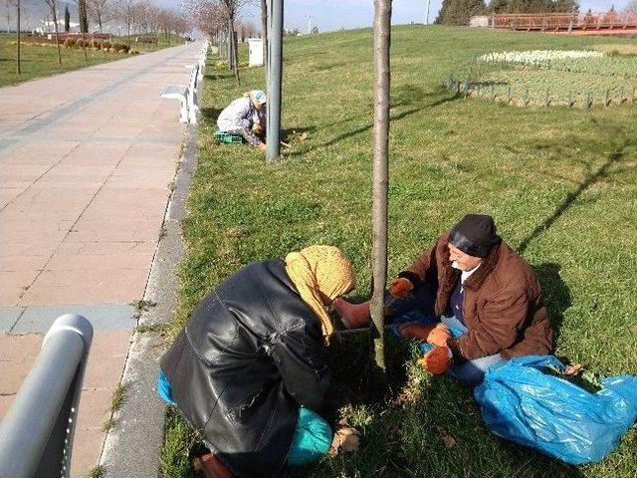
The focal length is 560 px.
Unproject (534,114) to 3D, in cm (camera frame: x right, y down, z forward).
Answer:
(379, -219, 985)

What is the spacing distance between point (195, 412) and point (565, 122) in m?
8.37

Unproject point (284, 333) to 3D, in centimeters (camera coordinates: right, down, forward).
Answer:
(-14, 39, 230)

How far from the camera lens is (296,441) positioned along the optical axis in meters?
2.63

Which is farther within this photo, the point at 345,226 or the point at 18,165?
the point at 18,165

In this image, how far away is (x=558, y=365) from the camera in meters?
3.15

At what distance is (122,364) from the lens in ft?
10.5

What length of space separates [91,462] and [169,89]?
9.61 m

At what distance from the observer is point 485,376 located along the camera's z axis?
308cm

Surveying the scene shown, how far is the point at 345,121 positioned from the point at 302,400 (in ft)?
27.5

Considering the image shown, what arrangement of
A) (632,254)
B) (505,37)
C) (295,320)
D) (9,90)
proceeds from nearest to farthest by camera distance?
(295,320), (632,254), (9,90), (505,37)

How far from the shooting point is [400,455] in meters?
2.69

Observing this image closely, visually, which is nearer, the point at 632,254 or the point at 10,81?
the point at 632,254

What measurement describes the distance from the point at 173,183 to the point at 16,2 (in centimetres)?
1627

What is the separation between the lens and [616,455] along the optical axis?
2.66m

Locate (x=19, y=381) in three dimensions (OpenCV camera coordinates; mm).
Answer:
(-1603, 765, 3014)

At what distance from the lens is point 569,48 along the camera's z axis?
20.0 metres

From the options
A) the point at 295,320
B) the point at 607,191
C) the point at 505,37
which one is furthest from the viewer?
the point at 505,37

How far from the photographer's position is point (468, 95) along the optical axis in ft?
39.0

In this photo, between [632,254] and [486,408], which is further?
[632,254]

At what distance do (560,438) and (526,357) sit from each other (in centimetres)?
53

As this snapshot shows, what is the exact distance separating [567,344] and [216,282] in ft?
7.85

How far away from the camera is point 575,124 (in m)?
8.85
